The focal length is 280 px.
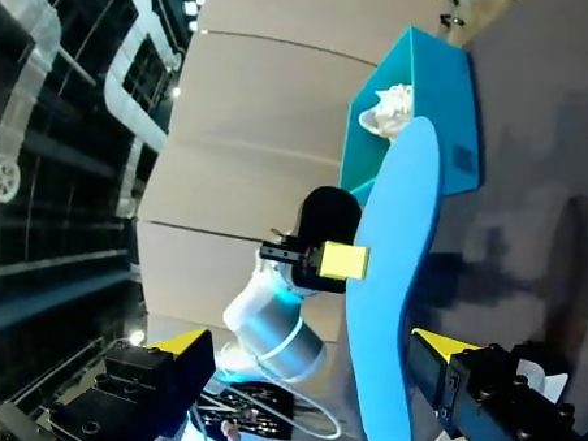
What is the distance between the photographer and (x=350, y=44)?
165.2 centimetres

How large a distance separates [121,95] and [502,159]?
5817 mm

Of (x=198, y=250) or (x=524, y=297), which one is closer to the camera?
(x=524, y=297)

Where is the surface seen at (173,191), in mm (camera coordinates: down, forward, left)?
(-190, 1643, 776)

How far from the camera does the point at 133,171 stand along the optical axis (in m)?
5.168

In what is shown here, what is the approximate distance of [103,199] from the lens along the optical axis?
4.619 meters

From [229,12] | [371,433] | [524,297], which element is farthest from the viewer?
[229,12]

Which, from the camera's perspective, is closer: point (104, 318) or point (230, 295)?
point (230, 295)

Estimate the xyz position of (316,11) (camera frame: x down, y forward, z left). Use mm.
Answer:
(-1473, 1504, -128)

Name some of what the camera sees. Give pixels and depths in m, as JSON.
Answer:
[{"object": "insole", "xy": [392, 290], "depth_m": 0.142}]

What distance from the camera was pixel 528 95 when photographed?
0.260 metres

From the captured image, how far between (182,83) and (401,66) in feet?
5.471

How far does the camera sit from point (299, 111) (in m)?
1.806

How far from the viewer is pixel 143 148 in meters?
5.496

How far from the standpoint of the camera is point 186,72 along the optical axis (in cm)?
164.2

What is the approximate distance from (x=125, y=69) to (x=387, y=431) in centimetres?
582.8

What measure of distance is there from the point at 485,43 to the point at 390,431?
0.610m

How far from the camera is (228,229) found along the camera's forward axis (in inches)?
64.72
